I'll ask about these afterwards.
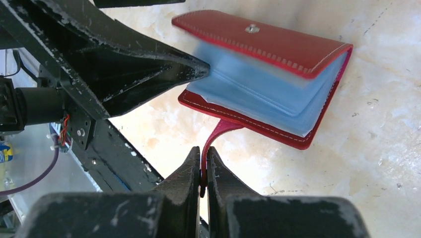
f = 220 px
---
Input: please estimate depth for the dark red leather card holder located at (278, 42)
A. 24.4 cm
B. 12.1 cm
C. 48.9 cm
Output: B. 12.1 cm
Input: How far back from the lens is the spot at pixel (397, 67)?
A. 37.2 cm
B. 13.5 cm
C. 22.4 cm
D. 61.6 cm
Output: B. 13.5 cm
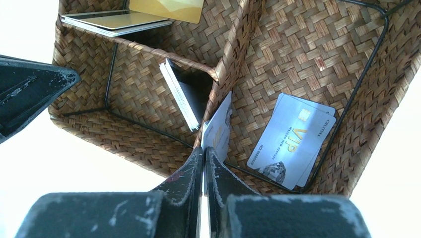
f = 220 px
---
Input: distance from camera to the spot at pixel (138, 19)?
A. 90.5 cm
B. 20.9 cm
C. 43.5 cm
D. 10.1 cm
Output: B. 20.9 cm
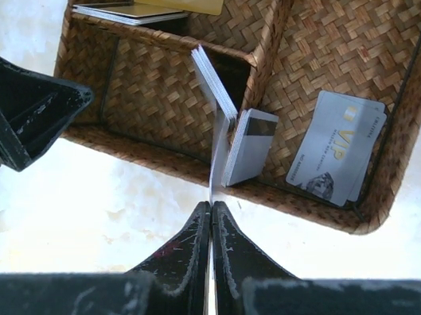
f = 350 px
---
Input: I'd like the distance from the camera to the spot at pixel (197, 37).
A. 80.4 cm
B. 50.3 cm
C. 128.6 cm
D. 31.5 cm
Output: D. 31.5 cm
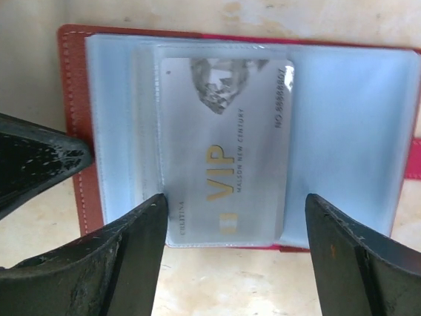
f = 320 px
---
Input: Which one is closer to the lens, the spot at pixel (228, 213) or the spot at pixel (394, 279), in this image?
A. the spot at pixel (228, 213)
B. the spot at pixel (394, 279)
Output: B. the spot at pixel (394, 279)
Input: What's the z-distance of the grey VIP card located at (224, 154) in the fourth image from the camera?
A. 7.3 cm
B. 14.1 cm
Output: B. 14.1 cm
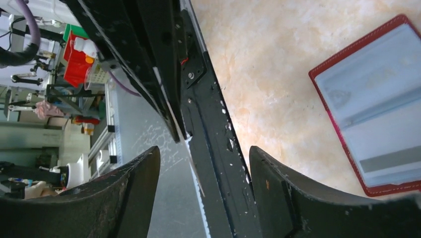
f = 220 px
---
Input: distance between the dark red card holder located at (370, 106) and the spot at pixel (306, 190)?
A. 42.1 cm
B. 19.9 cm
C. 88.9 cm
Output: B. 19.9 cm
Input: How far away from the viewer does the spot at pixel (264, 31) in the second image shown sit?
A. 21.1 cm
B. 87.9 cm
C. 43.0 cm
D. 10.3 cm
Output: A. 21.1 cm
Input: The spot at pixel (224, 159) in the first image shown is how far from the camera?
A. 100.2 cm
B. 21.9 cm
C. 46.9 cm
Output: B. 21.9 cm
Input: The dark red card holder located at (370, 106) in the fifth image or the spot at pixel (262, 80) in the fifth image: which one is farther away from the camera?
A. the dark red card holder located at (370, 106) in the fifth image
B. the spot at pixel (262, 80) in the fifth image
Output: B. the spot at pixel (262, 80) in the fifth image
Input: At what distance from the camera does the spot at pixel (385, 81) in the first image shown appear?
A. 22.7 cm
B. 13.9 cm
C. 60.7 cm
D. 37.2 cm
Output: B. 13.9 cm
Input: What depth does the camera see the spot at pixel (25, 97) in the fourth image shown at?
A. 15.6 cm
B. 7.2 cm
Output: A. 15.6 cm
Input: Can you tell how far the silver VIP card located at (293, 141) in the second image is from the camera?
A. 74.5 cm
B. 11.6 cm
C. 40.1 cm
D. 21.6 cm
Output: D. 21.6 cm
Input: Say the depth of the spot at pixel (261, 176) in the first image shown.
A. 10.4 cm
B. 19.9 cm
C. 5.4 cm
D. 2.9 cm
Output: B. 19.9 cm
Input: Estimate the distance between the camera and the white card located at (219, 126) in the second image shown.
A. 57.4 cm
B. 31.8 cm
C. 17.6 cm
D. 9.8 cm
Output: C. 17.6 cm
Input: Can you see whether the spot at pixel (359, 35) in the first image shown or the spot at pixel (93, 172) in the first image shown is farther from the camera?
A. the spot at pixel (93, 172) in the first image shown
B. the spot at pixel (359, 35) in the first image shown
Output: A. the spot at pixel (93, 172) in the first image shown
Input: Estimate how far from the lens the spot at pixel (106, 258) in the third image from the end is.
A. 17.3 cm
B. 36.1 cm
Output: B. 36.1 cm
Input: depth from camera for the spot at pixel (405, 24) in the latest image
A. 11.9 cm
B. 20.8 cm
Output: B. 20.8 cm
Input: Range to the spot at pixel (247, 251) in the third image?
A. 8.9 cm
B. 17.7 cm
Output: A. 8.9 cm
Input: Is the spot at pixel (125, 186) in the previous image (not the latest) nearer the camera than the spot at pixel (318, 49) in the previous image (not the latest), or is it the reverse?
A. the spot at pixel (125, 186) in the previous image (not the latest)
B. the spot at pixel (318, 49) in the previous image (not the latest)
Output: B. the spot at pixel (318, 49) in the previous image (not the latest)
